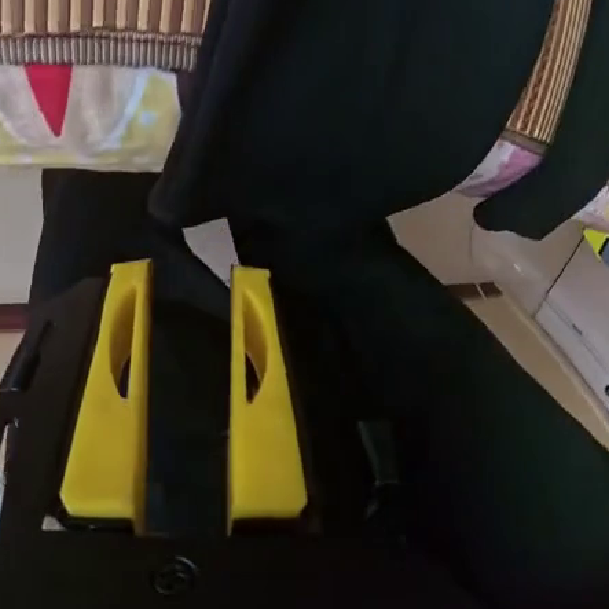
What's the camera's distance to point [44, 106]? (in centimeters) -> 10.5cm from the camera.
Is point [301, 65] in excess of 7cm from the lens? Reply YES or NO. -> YES
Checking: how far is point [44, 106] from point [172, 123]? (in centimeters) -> That's roughly 5.1cm.
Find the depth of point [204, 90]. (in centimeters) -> It's about 12.1cm away.
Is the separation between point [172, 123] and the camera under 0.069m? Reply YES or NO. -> NO
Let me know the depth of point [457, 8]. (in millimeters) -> 135mm.
